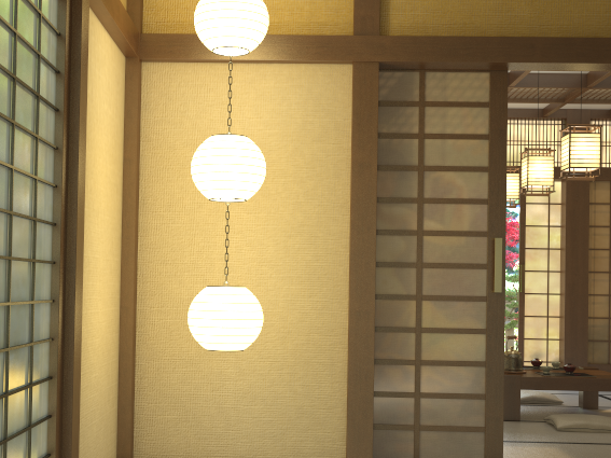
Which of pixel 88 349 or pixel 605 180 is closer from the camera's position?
pixel 88 349

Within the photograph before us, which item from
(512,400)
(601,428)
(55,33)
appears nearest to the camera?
(55,33)

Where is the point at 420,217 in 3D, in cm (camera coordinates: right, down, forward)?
(64, -6, 537)

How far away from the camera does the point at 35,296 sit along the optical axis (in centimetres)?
344

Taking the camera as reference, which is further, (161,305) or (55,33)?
(161,305)

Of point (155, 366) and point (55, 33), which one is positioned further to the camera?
point (155, 366)

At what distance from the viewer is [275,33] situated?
530cm

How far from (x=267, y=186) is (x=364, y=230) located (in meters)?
0.58

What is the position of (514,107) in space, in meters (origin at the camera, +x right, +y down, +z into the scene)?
(2.26, -1.32, 10.57)

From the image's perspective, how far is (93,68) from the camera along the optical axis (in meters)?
4.33

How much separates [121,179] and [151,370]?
1052mm

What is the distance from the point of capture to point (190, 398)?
16.9ft

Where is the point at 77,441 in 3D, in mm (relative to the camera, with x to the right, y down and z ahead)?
(-937, 871, 3848)

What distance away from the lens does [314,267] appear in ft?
17.1

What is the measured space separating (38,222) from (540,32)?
310 cm

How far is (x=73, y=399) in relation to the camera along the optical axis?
12.4 ft

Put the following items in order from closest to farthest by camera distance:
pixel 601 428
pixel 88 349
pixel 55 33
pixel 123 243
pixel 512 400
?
1. pixel 55 33
2. pixel 88 349
3. pixel 123 243
4. pixel 601 428
5. pixel 512 400

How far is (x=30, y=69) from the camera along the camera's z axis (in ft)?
11.0

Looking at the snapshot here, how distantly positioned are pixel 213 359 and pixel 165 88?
59.5 inches

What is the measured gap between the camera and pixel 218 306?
4.37m

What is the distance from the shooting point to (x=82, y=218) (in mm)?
3905

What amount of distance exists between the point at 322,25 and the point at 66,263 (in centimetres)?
223

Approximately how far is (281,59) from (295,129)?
38 centimetres
